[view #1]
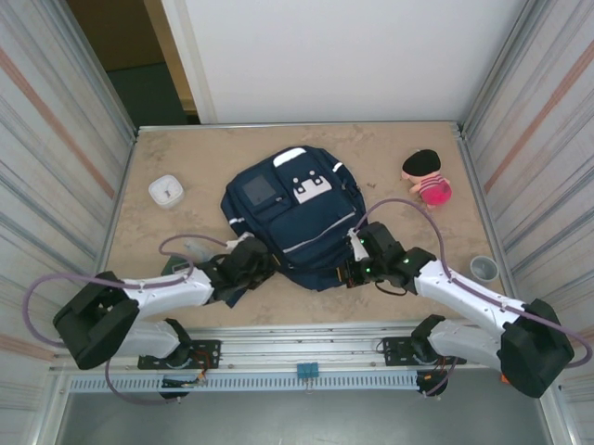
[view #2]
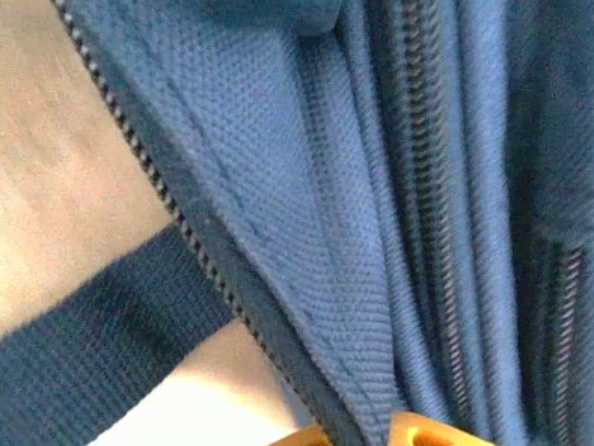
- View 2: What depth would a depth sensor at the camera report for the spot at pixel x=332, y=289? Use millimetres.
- The camera sees the spot at pixel x=332, y=289 at a depth of 77 mm.
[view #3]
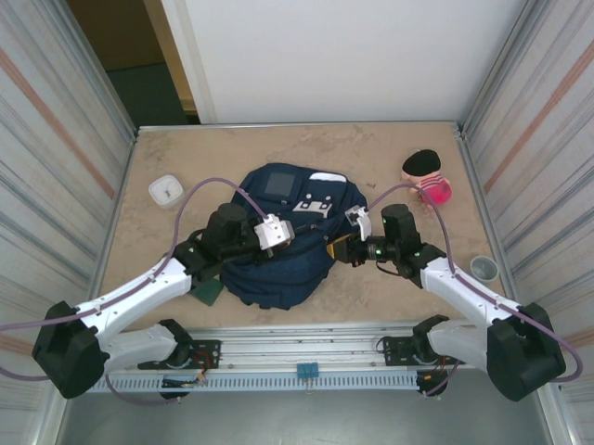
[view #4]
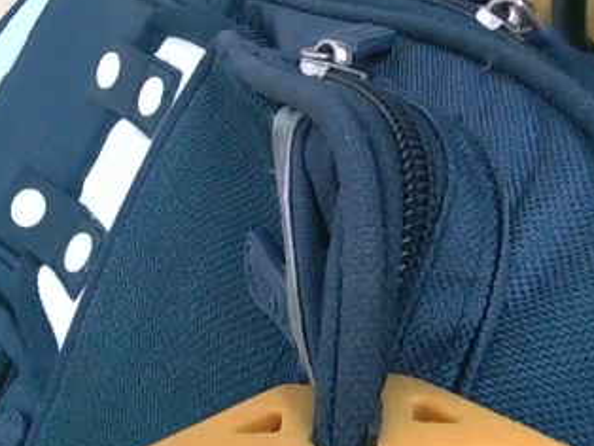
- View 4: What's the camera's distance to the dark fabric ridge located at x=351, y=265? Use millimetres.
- Looking through the camera, the dark fabric ridge located at x=351, y=265 is about 84 mm away.
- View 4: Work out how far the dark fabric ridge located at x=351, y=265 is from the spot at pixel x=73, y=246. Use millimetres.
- Between the dark fabric ridge located at x=351, y=265 and the spot at pixel x=73, y=246, the distance is 198 mm.
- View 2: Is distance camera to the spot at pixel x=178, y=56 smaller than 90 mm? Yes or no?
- yes
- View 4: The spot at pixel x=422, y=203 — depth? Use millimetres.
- From where the picture was taken, the spot at pixel x=422, y=203 is about 103 mm away.
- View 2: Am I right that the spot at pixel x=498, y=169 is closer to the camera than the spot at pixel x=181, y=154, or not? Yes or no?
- no
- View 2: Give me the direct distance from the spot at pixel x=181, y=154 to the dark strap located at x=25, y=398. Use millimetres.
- The spot at pixel x=181, y=154 and the dark strap located at x=25, y=398 sit about 58 mm from each other.
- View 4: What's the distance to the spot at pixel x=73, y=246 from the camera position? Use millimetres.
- The camera is separated from the spot at pixel x=73, y=246 by 263 mm.
